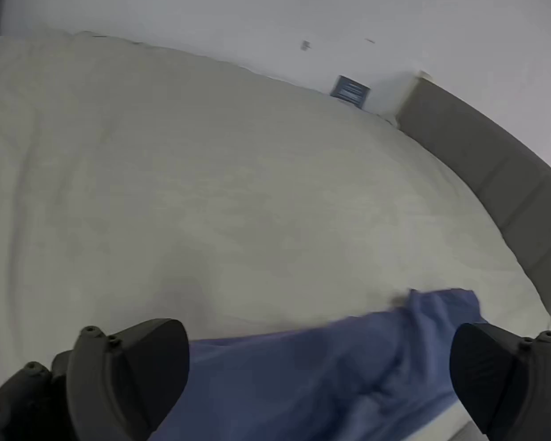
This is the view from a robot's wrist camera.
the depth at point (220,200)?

33.4 centimetres

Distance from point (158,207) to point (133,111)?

24.7 centimetres

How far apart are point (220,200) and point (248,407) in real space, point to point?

24.4 centimetres

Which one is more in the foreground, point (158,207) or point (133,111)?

point (158,207)

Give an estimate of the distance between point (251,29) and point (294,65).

24.8 centimetres

